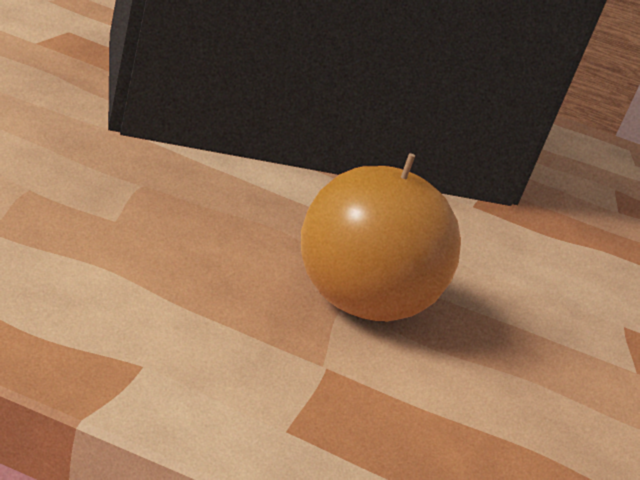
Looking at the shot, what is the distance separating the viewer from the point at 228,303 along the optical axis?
13.37 inches

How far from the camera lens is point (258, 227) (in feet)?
1.329

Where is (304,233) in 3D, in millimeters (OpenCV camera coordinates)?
(-6, -3, 346)

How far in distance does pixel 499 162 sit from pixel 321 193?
0.197 metres

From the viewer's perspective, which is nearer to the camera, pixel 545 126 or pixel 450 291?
pixel 450 291

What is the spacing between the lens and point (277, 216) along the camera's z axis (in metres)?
0.421

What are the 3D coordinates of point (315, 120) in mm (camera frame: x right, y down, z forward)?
(-2, -66, 472)

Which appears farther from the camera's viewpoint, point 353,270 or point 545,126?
point 545,126

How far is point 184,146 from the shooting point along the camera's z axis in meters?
0.464

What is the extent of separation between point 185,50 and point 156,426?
0.231 metres

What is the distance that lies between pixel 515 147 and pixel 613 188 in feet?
0.492

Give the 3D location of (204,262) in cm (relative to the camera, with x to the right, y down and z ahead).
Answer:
(-4.9, 1.0, 36.2)

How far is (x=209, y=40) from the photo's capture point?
1.435 ft

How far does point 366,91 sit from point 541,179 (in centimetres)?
18.0

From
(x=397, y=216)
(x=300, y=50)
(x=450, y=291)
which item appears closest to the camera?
(x=397, y=216)

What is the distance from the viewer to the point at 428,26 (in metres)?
0.458

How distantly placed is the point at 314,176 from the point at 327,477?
23.8 cm

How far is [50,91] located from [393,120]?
19.2 cm

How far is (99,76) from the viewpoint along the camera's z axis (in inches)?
20.51

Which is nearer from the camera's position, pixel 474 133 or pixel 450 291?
pixel 450 291

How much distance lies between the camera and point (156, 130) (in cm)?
45.6

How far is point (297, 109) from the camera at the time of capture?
1.530ft

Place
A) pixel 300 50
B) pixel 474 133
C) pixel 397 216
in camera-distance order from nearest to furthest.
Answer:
pixel 397 216, pixel 300 50, pixel 474 133
